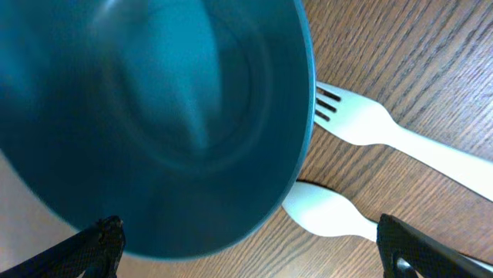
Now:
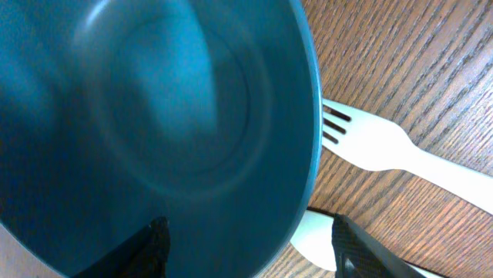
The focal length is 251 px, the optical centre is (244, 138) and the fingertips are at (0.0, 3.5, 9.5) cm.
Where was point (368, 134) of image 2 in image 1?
[356, 113]
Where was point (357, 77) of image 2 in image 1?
[347, 62]
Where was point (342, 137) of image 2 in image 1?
[333, 116]
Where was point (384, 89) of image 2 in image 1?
[369, 73]
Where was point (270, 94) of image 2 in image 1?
[271, 77]
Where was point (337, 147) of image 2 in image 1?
[329, 124]
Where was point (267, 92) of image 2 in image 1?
[268, 75]
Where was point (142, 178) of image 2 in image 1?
[152, 155]
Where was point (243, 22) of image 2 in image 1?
[246, 10]
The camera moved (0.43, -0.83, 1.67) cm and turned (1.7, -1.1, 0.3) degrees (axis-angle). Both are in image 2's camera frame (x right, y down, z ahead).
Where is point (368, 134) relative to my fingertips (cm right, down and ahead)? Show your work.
Match in image 1: (356, 113)
Lens distortion: small, but the point shifts too little to triangulate reliably
Depth ≈ 11.7 cm
Right of the camera = (x - centre x) · depth / focal length = (368 - 244) · 11.7 / 251 = 5.8 cm
Down from the camera = (y - centre y) · depth / focal length = (134 - 138) · 11.7 / 251 = -0.2 cm
Offset = (right, down, depth) - fingertips = (5.8, -0.2, 11.7) - (0.0, 3.5, 9.5) = (5.8, -3.7, 2.2) cm
Between the fingers? no
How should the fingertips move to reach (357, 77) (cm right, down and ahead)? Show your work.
Match in image 1: (347, 62)
Lens distortion: small
Corrected for the turn = (347, 62) rotated by (-1.7, 1.1, -0.3) degrees = (351, 69)
Parallax in y = 69 - 77 = -8 px, too small to triangulate
Depth ≈ 12.0 cm
Right of the camera = (x - centre x) · depth / focal length = (357 - 244) · 12.0 / 251 = 5.4 cm
Down from the camera = (y - centre y) · depth / focal length = (77 - 138) · 12.0 / 251 = -2.9 cm
Offset = (right, down, depth) - fingertips = (5.4, -2.9, 12.0) - (0.0, 3.5, 9.5) = (5.4, -6.4, 2.5) cm
Between the fingers? no
